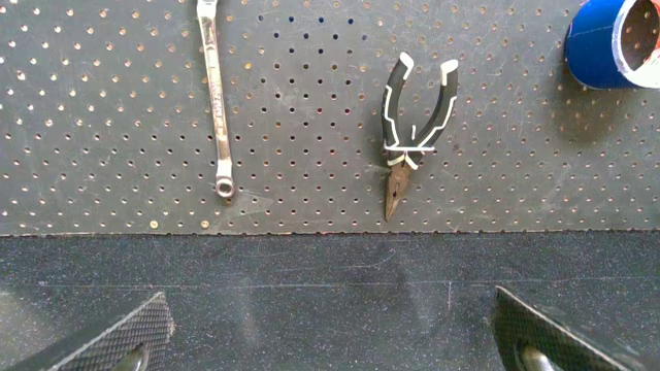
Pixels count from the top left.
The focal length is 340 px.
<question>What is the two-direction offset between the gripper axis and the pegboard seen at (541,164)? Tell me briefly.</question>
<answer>The gripper should go 21.1 cm right and 5.9 cm down.</answer>
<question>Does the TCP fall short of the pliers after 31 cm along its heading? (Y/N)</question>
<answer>N.</answer>
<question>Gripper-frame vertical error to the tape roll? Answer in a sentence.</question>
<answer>The vertical component of the tape roll's offset from the gripper axis, in the wrist image, is 5.9 cm up.</answer>
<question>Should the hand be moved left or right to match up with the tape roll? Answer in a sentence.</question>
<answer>To grasp the tape roll, the jaws have to slide right.</answer>
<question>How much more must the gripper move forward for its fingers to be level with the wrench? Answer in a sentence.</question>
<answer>The wrench lies ahead of the gripper tips, along the gripper axis, by 22.0 cm.</answer>
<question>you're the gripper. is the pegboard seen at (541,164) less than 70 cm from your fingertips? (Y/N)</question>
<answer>Y.</answer>
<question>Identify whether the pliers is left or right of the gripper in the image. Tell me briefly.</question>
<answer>The pliers are positioned to the gripper's right.</answer>
